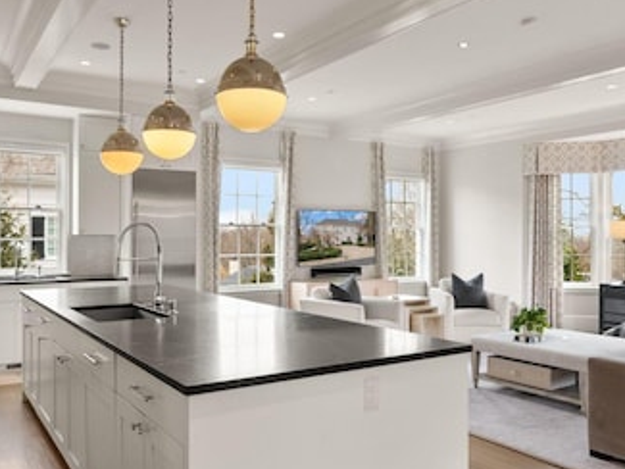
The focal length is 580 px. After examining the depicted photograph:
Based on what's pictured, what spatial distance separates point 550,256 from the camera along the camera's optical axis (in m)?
7.99

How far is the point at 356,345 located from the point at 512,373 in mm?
2975

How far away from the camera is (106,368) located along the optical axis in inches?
95.1

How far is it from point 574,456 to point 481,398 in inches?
49.3

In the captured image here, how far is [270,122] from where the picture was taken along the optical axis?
2.69m

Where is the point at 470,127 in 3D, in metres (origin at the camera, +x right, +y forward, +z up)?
(2.26, 8.48, 1.53)

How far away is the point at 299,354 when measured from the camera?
212 centimetres

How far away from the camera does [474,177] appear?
899cm

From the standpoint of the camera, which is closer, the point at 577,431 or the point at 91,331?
the point at 91,331

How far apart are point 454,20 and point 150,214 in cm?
381

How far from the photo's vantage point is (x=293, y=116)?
778cm

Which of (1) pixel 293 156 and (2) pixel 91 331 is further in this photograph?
(1) pixel 293 156

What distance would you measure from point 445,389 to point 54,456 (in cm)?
253

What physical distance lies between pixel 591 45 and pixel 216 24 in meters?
3.20

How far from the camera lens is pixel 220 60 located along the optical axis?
219 inches

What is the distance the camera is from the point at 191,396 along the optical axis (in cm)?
168

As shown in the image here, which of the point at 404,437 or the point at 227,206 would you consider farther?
the point at 227,206

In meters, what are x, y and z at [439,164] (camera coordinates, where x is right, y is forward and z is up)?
(2.03, 9.45, 1.12)

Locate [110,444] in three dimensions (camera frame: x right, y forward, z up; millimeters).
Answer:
(-865, 2407, -900)

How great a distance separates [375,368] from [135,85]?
17.2ft

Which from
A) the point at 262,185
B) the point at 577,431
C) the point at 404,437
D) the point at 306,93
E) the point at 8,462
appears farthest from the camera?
the point at 262,185

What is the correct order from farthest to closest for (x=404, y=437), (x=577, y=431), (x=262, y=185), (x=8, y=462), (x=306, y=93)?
(x=262, y=185), (x=306, y=93), (x=577, y=431), (x=8, y=462), (x=404, y=437)

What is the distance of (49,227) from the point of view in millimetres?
6340
